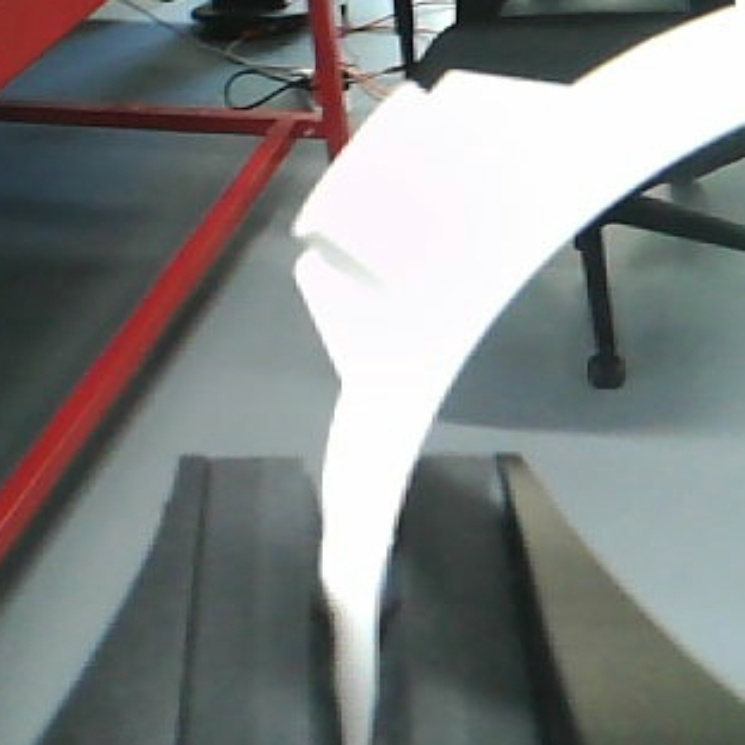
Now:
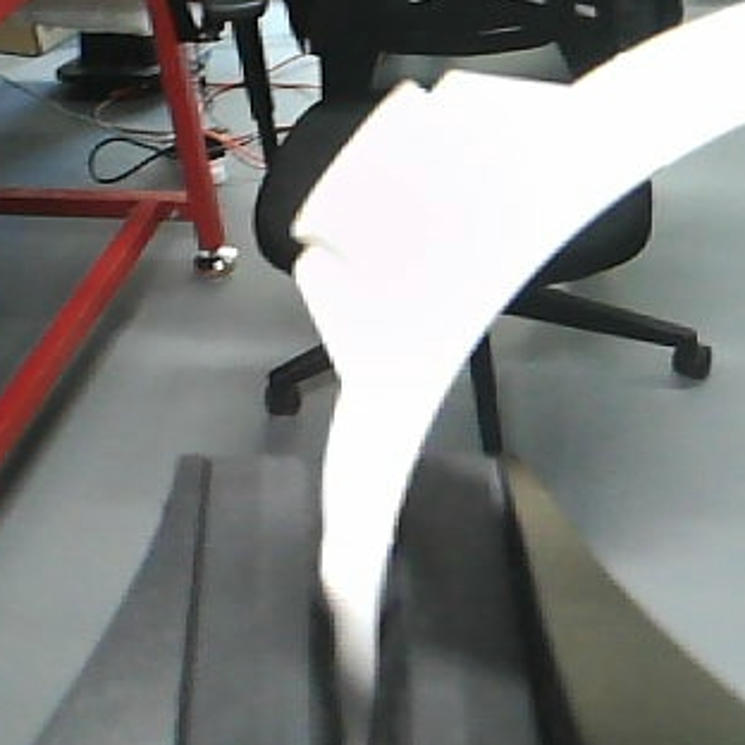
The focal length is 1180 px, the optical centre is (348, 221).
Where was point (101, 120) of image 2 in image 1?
[235, 55]
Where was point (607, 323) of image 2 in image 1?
[712, 234]
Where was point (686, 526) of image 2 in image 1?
out of view
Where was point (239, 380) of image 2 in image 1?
hidden
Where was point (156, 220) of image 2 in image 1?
[292, 137]
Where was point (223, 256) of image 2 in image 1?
hidden
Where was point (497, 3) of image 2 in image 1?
out of view
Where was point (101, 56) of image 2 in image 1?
out of view
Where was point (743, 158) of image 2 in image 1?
out of view
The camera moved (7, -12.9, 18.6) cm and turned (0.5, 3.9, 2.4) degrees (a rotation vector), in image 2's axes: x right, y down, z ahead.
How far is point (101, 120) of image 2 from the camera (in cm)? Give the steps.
Match in image 1: (235, 55)
Lens distortion: small
Without the rotation = (235, 55) rotated by (-0.5, -3.9, -2.4) degrees = (147, 71)
Disparity in y = 71 - 120 = -49 px
Pixels from centre = 71 - 221 = -150 px
Depth = (focal length * move down - pixels from centre * move ahead) / disparity = (1180 * (-12.9) - (-150) * 18.6) / (-49) = (-15222 - (-2790)) / (-49) = -12432 / (-49) = 253.7 cm
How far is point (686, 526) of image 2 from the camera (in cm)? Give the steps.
Match in image 1: out of view, so can't triangulate
Estimated depth ≈ 144.7 cm
